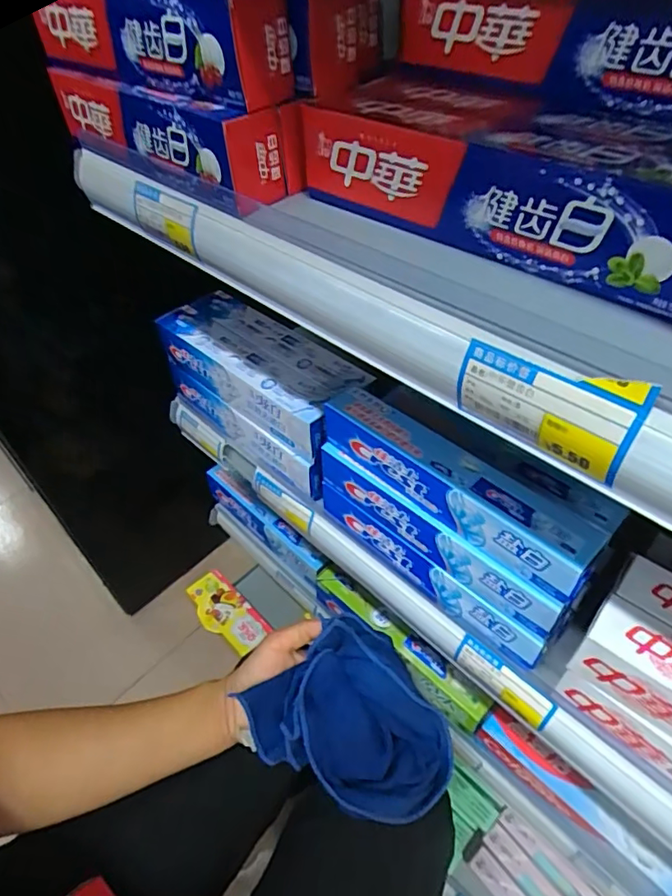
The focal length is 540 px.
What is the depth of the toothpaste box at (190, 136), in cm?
34.2
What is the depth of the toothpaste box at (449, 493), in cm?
35.8
